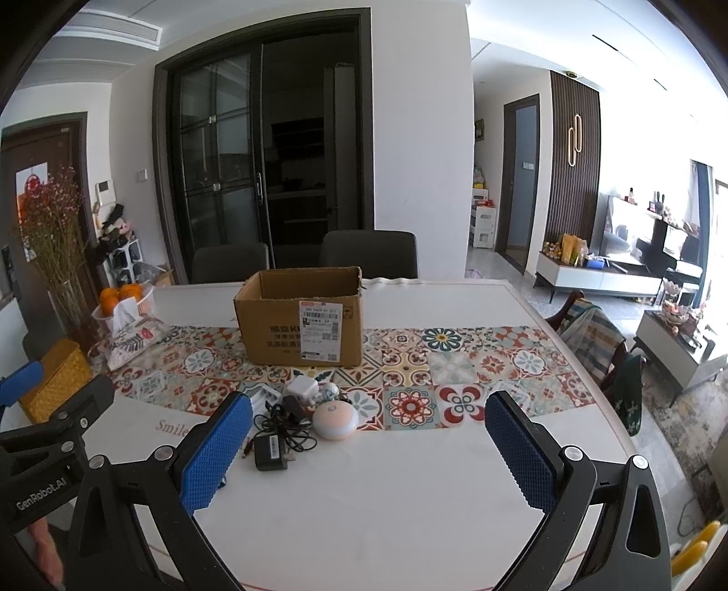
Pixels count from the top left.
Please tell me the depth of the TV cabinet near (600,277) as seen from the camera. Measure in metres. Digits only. 2.100
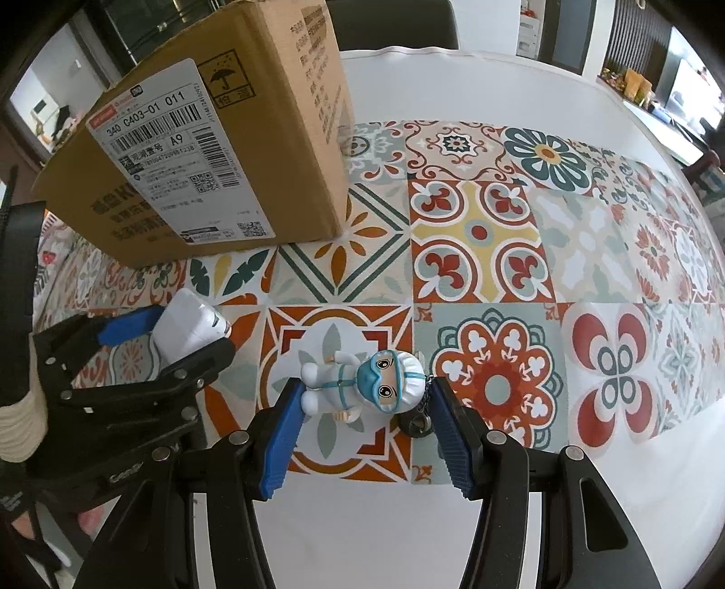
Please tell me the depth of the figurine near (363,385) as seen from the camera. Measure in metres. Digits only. 0.097
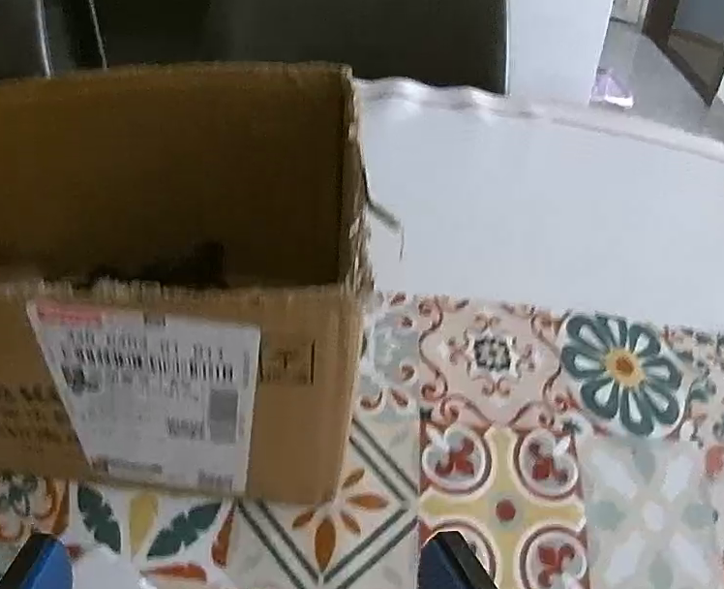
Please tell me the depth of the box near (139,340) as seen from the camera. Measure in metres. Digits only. 0.177
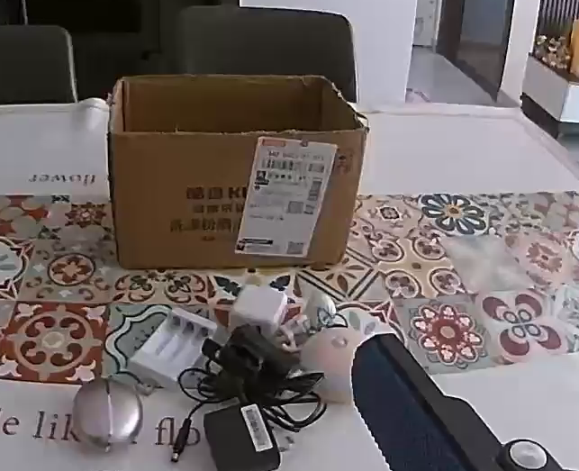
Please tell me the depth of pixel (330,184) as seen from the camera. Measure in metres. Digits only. 0.512
